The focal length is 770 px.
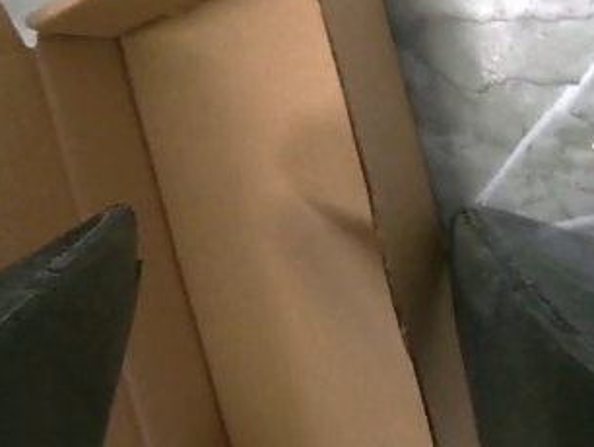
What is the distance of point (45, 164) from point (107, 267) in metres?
0.056

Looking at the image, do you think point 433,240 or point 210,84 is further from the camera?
point 210,84

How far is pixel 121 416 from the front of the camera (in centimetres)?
18.7

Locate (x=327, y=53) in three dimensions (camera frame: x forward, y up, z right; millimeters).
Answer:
(155, 35, 6)

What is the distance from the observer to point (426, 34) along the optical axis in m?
0.143

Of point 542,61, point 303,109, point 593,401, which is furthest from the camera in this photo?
point 303,109

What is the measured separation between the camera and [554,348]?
0.279 ft

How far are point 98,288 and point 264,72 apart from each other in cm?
6.4

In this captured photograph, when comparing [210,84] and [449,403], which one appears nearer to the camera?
[449,403]

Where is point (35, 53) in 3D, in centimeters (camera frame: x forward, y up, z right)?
(17.6, 4.0, -6.1)

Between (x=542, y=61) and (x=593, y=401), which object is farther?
(x=542, y=61)

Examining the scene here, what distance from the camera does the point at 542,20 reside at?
5.06 inches

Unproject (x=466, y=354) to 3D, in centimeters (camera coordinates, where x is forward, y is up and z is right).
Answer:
(13.6, -2.3, 3.0)

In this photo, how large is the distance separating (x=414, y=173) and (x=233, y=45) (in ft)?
0.173

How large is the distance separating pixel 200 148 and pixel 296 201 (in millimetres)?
30

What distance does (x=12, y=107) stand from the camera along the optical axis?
17.1 cm

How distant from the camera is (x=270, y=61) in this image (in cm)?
16.4

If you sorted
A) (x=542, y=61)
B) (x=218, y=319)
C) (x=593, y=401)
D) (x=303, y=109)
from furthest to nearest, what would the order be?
(x=218, y=319) > (x=303, y=109) > (x=542, y=61) > (x=593, y=401)

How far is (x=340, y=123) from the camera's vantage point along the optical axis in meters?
0.158

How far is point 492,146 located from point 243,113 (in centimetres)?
5.9

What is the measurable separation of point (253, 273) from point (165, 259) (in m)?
0.026

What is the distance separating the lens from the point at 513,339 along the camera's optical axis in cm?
10.3

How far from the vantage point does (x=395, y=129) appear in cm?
14.2
